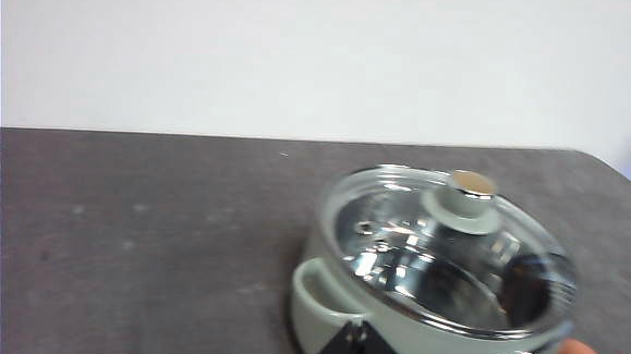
Compute the real length of the lid. Answer: roughly 23.1 cm
Checking: how far is the lid from my camera right now? Answer: roughly 53.8 cm
